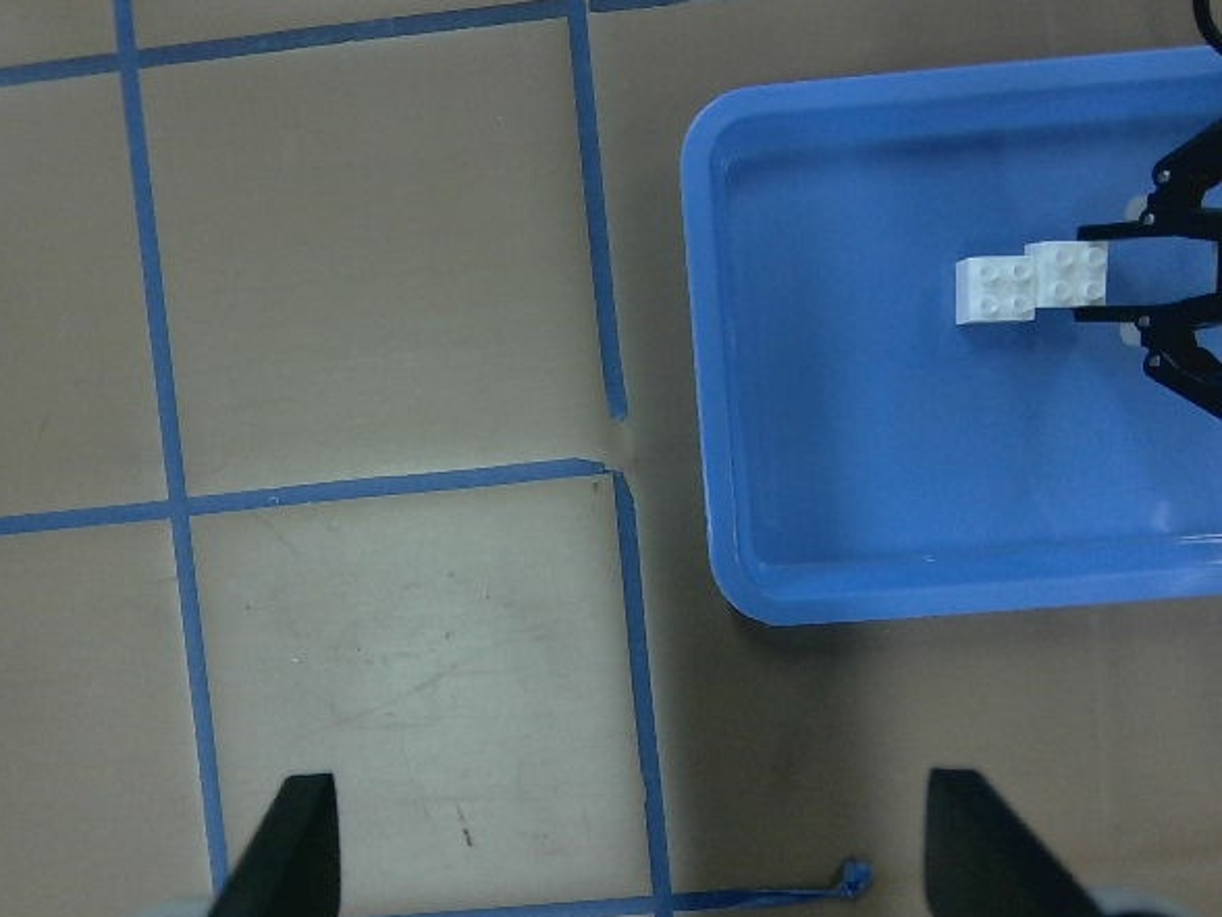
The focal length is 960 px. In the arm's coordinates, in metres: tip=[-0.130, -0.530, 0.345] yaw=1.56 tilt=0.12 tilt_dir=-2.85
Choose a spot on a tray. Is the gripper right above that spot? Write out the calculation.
Tray: at (911, 464)
Spot straight below the gripper: (616, 545)
Gap right in the picture ≈ 0.155 m
Gap up in the picture ≈ 0.040 m
Picture right, in the arm's axes = (cos(yaw), sin(yaw)) = (cos(1.56), sin(1.56)) = (0.011, 1.000)
Picture up, in the arm's axes = (-sin(yaw), cos(yaw)) = (-1.000, 0.011)
Move = gap right · picture right + gap up · picture up = 0.155 · (0.011, 1.000) + 0.040 · (-1.000, 0.011) = (-0.038, 0.155) m
New position = tip + move = (-0.130, -0.530) + (-0.038, 0.155) = (-0.168, -0.375) m
Distance to move = √((-0.038)² + 0.155²) = 0.160 m
Lined up (within 0.02 m)? 0.160 ≥ 0.02, so no
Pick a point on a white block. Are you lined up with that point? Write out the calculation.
White block: at (994, 285)
Spot straight below the gripper: (616, 545)
Gap right in the picture ≈ 0.190 m
Gap up in the picture ≈ 0.128 m
Picture right, in the arm's axes = (cos(yaw), sin(yaw)) = (cos(1.56), sin(1.56)) = (0.011, 1.000)
Picture up, in the arm's axes = (-sin(yaw), cos(yaw)) = (-1.000, 0.011)
Move = gap right · picture right + gap up · picture up = 0.190 · (0.011, 1.000) + 0.128 · (-1.000, 0.011) = (-0.126, 0.191) m
New position = tip + move = (-0.130, -0.530) + (-0.126, 0.191) = (-0.256, -0.339) m
Distance to move = √((-0.126)² + 0.191²) = 0.229 m
Lined up (within 0.02 m)? 0.229 ≥ 0.02, so no
